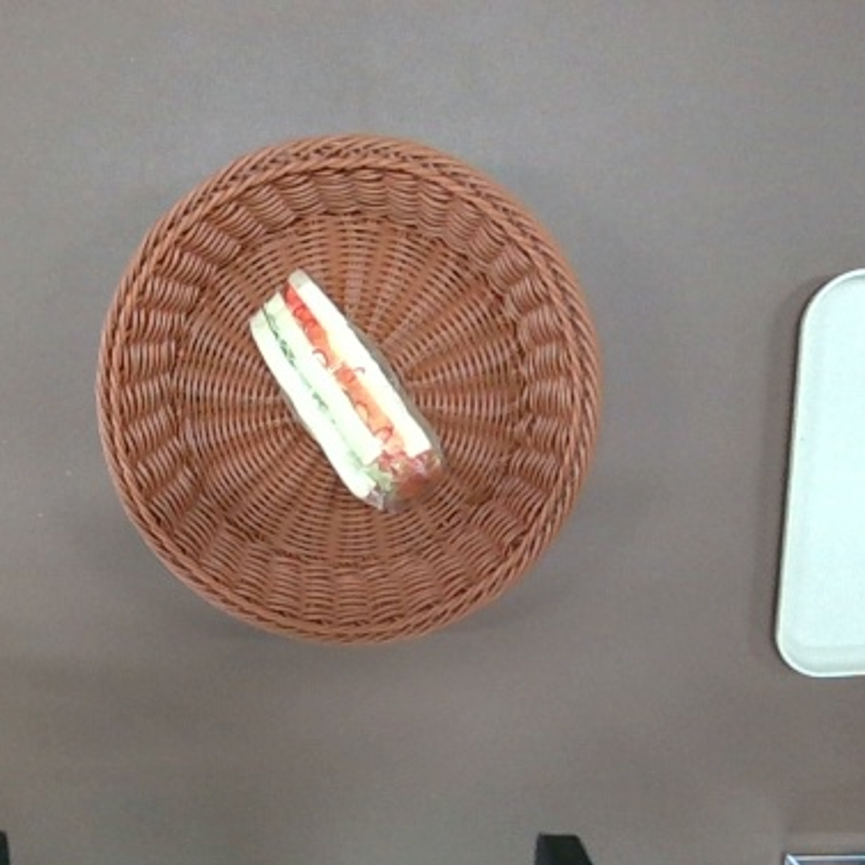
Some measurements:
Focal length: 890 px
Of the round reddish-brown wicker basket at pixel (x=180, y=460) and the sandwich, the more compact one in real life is the sandwich.
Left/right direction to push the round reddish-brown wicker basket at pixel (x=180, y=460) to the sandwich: right.
